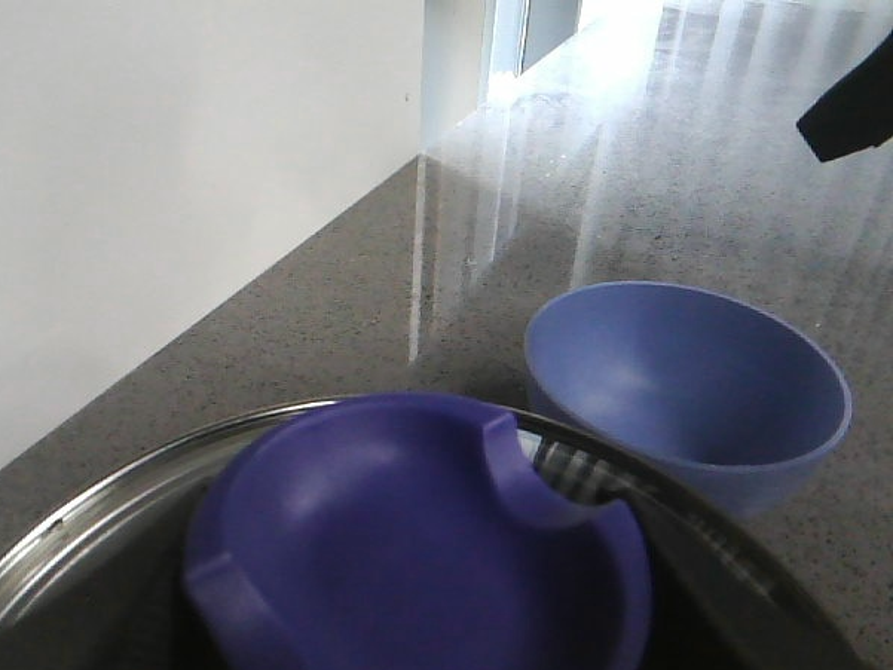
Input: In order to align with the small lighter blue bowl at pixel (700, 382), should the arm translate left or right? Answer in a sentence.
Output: In the photo, the small lighter blue bowl at pixel (700, 382) is found to the right of the gripper.
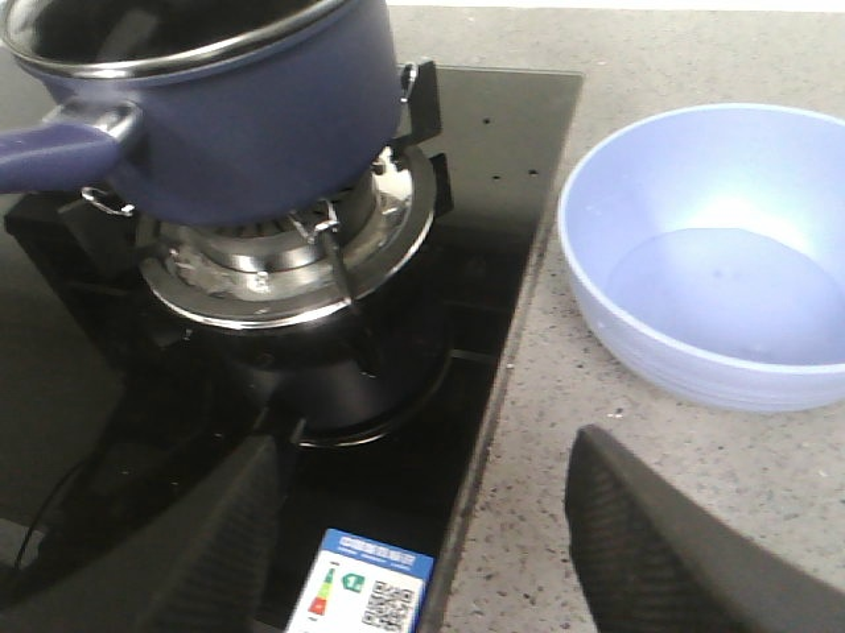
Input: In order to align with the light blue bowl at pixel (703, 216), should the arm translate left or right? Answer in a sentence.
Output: In the photo, the light blue bowl at pixel (703, 216) is found to the right of the gripper.
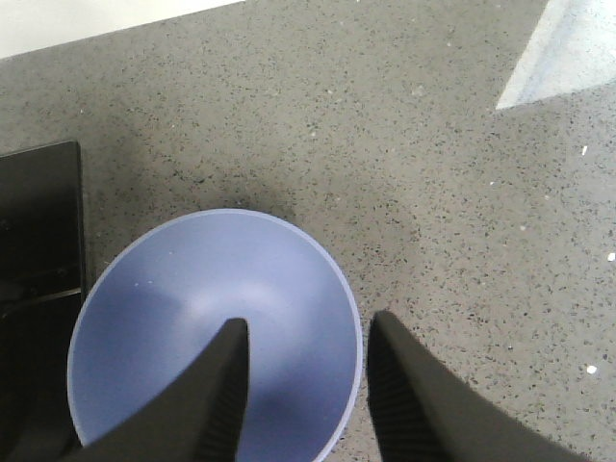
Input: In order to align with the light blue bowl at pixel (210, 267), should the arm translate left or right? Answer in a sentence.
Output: In the photo, the light blue bowl at pixel (210, 267) is found to the left of the gripper.
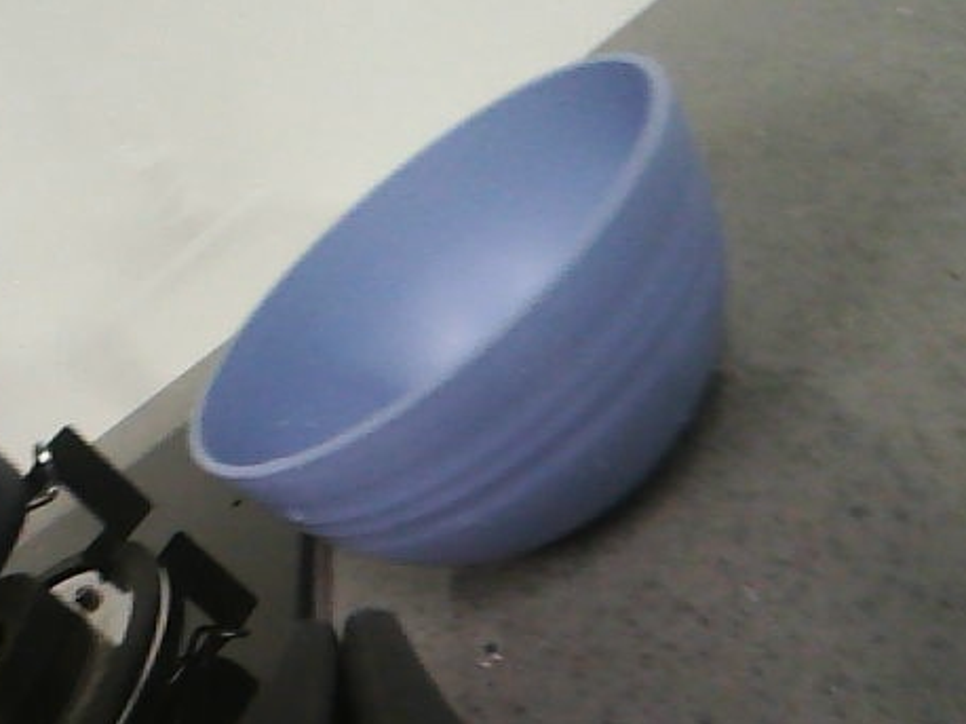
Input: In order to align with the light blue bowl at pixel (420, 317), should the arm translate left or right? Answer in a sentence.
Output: In the photo, the light blue bowl at pixel (420, 317) is found to the right of the gripper.
